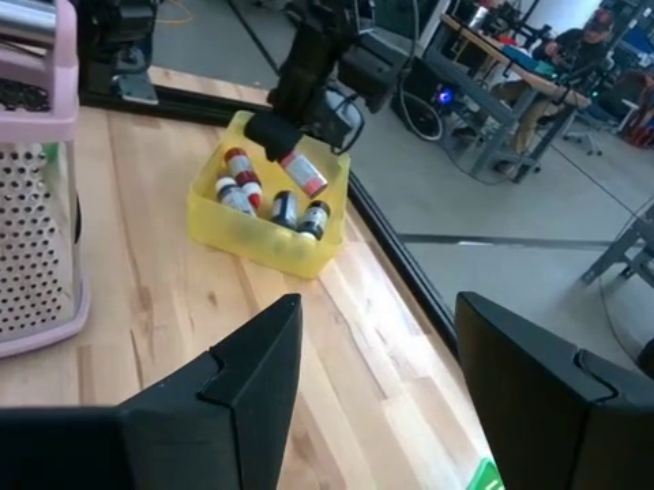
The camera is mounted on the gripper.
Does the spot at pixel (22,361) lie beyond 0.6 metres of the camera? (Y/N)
N
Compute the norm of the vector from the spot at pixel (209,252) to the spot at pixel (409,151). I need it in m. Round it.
roughly 3.00 metres
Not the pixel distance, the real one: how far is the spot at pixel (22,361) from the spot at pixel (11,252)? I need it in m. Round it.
roughly 0.11 metres
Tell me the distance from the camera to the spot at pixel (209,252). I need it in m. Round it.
roughly 0.53 metres
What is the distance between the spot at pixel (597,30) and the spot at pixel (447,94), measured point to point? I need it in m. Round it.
roughly 1.17 metres
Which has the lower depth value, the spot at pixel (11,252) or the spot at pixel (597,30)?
the spot at pixel (11,252)
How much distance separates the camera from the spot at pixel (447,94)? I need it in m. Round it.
roughly 3.54 metres
